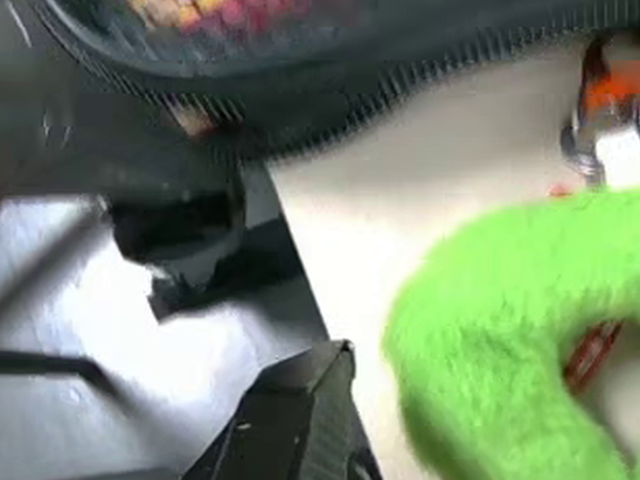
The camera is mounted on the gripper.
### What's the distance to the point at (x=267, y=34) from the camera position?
around 14 cm

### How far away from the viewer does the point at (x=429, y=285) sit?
around 12 cm

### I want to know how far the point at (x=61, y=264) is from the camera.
around 96 cm

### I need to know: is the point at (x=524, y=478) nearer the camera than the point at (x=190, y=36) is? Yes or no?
yes

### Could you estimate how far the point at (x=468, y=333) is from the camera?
around 11 cm

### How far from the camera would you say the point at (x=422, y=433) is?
around 12 cm

